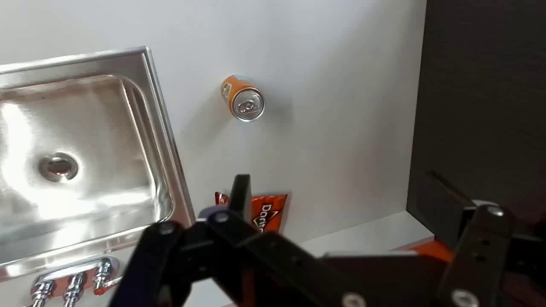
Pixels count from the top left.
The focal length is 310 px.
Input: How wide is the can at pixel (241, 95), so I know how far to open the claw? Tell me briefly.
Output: The true width of the can at pixel (241, 95) is 0.053 m.
